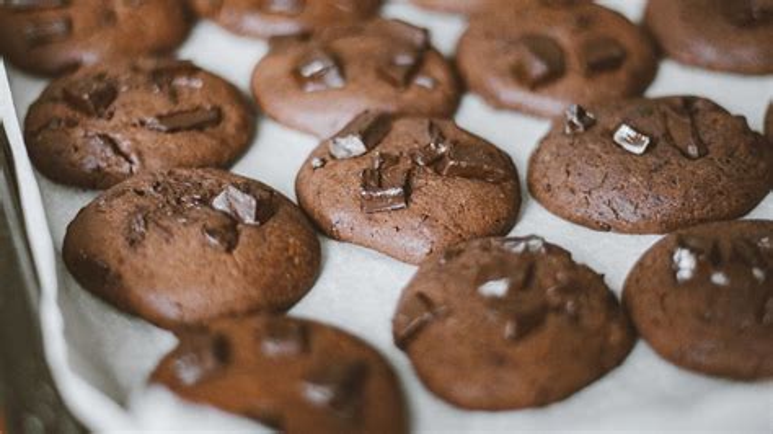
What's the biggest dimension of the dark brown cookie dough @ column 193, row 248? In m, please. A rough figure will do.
0.07m

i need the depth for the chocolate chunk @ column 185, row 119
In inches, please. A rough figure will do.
18in

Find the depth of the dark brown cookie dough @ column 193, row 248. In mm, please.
419mm

